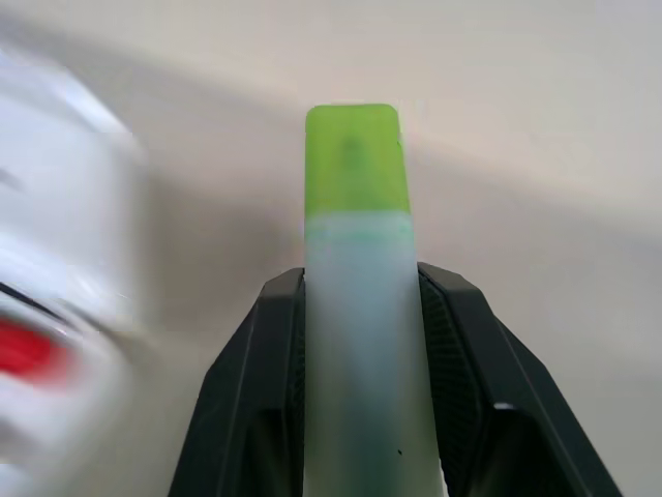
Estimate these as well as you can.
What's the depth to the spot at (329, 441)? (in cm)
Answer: 7.3 cm
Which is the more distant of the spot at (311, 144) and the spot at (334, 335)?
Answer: The spot at (311, 144)
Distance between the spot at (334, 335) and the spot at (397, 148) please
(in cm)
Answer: 5.0 cm
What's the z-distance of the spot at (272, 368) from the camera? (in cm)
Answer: 6.1 cm
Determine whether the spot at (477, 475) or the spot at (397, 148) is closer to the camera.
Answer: The spot at (477, 475)
